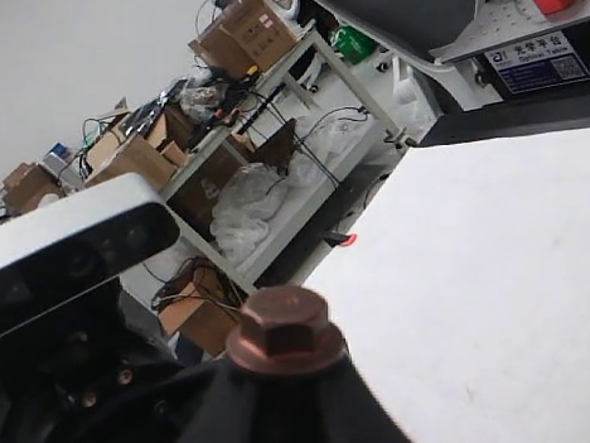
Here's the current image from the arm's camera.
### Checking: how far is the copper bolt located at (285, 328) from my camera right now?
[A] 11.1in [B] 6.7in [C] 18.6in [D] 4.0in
D

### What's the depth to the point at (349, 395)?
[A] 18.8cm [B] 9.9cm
B

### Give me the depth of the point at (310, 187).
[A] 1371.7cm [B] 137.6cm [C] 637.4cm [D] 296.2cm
D

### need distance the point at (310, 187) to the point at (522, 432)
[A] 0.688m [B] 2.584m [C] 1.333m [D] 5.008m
B

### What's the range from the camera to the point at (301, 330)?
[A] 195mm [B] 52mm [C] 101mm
C

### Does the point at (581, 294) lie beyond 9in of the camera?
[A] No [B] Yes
B

